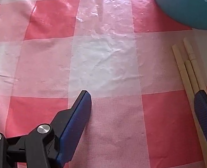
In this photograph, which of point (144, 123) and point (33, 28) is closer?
point (144, 123)

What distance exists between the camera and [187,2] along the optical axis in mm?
123

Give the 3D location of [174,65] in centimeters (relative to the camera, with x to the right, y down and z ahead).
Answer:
(5.7, -1.4, 13.6)

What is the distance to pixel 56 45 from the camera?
6.17 inches

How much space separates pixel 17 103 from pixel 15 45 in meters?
0.060

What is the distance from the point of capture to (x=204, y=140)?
0.360 ft

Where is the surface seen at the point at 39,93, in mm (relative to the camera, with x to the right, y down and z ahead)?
(-53, 9, 141)

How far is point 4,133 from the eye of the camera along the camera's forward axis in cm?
13.1

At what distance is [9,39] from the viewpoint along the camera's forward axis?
167 millimetres

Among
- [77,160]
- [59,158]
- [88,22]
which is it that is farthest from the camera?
[88,22]

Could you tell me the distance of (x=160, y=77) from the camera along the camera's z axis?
134mm

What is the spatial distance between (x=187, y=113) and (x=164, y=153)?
0.034 m

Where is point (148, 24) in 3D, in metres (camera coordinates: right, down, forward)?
(0.041, -0.054, 0.153)

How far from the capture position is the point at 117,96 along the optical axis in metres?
0.133

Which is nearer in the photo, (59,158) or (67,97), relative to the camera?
(59,158)

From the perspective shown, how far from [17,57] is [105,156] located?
117 millimetres

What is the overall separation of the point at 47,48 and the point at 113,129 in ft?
0.298

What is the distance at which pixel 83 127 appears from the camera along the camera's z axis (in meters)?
0.111

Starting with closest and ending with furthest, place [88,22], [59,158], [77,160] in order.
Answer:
[59,158]
[77,160]
[88,22]

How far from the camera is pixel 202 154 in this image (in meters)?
0.106

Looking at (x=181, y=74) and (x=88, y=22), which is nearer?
(x=181, y=74)

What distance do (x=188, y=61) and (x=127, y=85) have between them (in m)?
0.055
